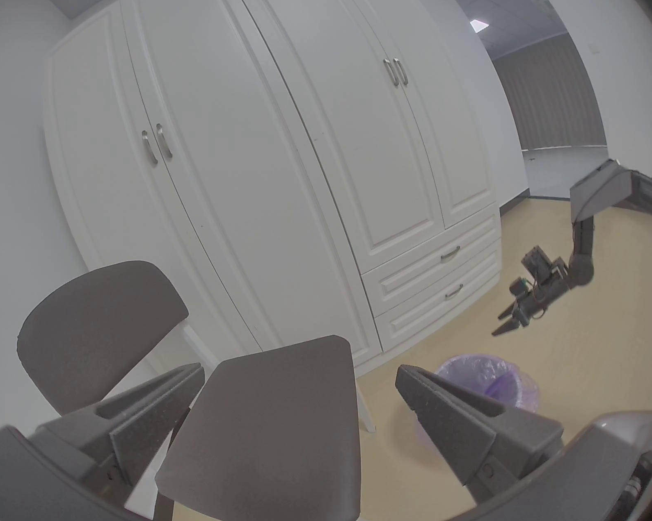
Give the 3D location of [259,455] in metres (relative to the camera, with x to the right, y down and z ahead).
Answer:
(-0.093, 0.302, 0.244)

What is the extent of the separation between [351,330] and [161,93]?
972 millimetres

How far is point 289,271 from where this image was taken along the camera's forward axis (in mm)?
627

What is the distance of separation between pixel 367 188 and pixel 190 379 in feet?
2.173

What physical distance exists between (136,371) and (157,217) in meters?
0.659

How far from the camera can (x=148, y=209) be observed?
45.7 centimetres

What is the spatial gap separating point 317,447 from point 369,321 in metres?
0.544

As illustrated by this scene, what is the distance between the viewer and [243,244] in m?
0.566

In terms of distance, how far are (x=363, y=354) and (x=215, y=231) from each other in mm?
689

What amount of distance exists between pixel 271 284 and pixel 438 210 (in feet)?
2.157

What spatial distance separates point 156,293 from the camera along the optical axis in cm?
40.4

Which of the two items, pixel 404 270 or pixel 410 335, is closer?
pixel 404 270

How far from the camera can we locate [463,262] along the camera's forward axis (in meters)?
0.852

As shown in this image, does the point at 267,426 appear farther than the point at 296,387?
No

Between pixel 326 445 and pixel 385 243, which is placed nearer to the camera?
pixel 326 445

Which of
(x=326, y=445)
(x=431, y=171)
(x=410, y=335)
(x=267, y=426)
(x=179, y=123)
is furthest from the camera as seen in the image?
(x=410, y=335)

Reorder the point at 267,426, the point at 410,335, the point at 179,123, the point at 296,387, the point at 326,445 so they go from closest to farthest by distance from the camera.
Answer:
the point at 326,445 < the point at 267,426 < the point at 296,387 < the point at 179,123 < the point at 410,335

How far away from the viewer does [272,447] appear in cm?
25.5

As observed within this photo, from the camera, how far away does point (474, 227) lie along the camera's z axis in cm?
83.2

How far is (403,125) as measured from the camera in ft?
2.085

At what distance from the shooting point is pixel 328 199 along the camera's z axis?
614 millimetres

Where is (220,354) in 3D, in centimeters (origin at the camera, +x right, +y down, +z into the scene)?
(-34.5, 31.6, 61.9)

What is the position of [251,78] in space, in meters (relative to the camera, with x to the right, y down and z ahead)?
(-0.194, -0.519, 0.463)
